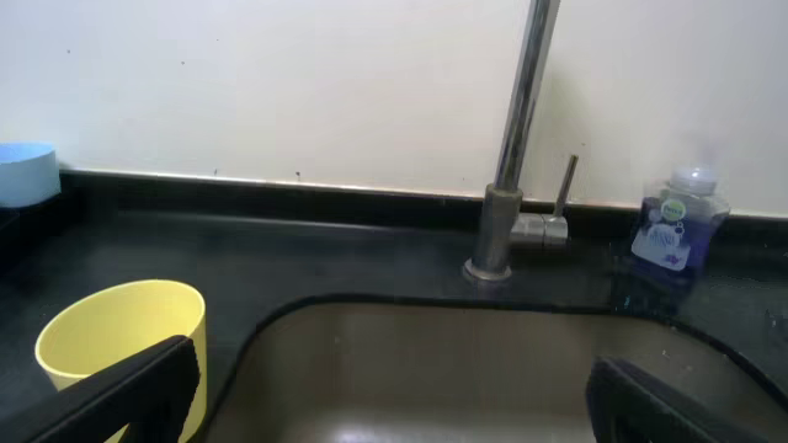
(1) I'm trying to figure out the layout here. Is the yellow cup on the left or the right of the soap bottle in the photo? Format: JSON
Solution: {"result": "left"}
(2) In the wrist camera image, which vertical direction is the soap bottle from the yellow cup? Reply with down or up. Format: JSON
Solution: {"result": "up"}
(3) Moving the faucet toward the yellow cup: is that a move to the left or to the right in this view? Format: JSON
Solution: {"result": "left"}
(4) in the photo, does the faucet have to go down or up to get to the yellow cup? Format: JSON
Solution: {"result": "down"}
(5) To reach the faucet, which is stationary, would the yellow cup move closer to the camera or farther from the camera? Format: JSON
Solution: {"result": "farther"}
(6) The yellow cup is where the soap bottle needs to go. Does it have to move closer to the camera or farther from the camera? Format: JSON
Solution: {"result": "closer"}
